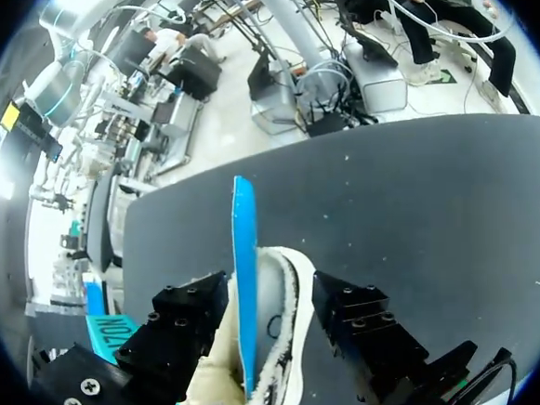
**Question:** how much further is the spot at (165,169) than the spot at (161,198) from the cam
1. 0.67 m 2. 1.39 m
**Answer:** 2

**Question:** which is deeper the spot at (240,73) or the spot at (256,106)
1. the spot at (240,73) 2. the spot at (256,106)
**Answer:** 1

**Question:** Depth of the spot at (103,183) from the viewer?
1. 0.70 m 2. 1.05 m
**Answer:** 2

**Question:** Could you estimate how far the spot at (270,71) is from the camera?
1. 0.93 m 2. 1.42 m
**Answer:** 1

**Question:** Give me the range from the camera to the spot at (135,141).
1. 2.40 m 2. 0.64 m 3. 1.24 m 4. 0.33 m
**Answer:** 1

